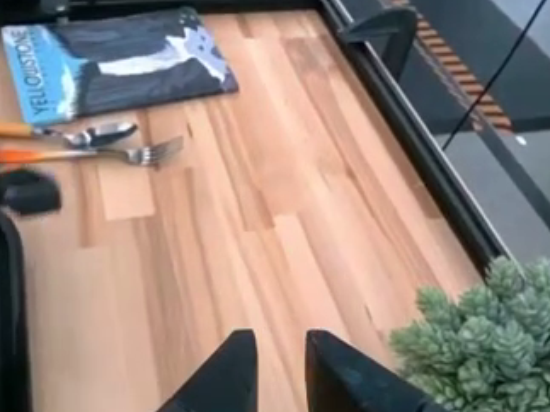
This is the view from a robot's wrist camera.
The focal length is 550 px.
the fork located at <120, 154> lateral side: Left.
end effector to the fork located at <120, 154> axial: 41 cm.
